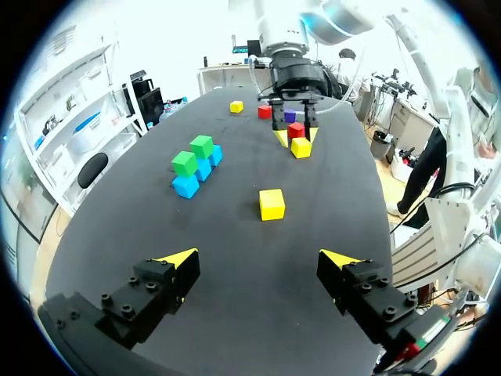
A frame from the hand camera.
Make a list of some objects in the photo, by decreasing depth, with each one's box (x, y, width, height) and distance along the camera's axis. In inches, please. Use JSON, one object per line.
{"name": "gray trash bin", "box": [370, 131, 21, 29], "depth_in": 55.9}
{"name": "yellow cube", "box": [230, 101, 13, 13], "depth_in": 18.4}
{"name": "red cube", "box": [258, 106, 14, 14], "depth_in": 17.0}
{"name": "blue cube", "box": [284, 110, 12, 13], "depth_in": 16.2}
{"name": "red cube", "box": [287, 122, 18, 17], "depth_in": 13.5}
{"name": "blue cube", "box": [208, 145, 15, 22], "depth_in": 11.8}
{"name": "yellow cube", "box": [291, 138, 21, 20], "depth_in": 11.8}
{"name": "blue cube", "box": [195, 159, 17, 23], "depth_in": 10.8}
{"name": "green cube", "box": [189, 136, 24, 23], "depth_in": 10.1}
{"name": "blue cube", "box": [172, 175, 28, 24], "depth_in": 9.4}
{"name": "green cube", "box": [171, 151, 26, 26], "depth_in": 8.9}
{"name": "yellow cube", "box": [259, 189, 27, 32], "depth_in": 8.2}

